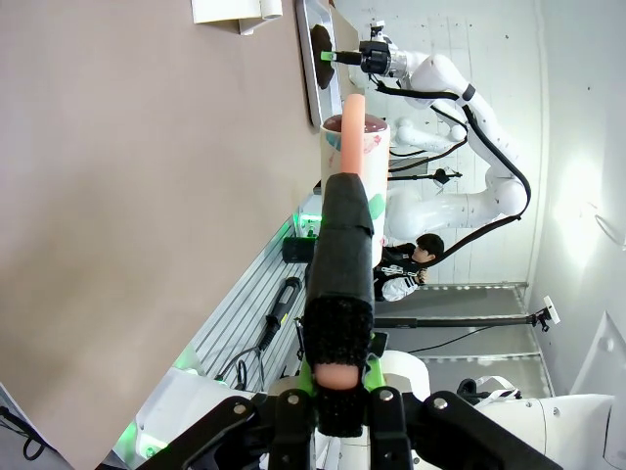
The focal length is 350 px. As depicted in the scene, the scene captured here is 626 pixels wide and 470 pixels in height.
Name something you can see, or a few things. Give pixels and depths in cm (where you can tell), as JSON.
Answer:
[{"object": "table", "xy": [128, 196], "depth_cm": 27.6}, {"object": "black sleeve", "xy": [342, 256], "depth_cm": 10.2}, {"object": "white cylinder", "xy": [377, 165]}]

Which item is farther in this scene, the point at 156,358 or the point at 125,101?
the point at 156,358

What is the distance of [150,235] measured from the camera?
0.998ft

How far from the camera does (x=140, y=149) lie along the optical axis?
0.946 feet

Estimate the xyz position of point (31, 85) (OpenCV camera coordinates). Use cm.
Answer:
(-19.2, -10.5, 17.0)

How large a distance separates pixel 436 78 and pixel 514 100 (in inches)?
134.68

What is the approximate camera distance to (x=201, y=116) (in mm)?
381

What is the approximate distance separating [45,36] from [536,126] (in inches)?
171.43

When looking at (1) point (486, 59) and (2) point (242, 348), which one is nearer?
(2) point (242, 348)

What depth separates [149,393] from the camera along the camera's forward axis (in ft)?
0.945

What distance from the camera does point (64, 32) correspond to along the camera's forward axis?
7.31 inches

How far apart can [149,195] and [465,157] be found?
12.920 ft

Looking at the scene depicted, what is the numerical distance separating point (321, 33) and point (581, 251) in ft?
10.131

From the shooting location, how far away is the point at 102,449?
0.718 feet

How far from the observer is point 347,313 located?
0.299 ft

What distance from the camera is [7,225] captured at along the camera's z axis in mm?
163

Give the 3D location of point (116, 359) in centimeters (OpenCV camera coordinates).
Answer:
(-16.4, 10.0, 25.4)
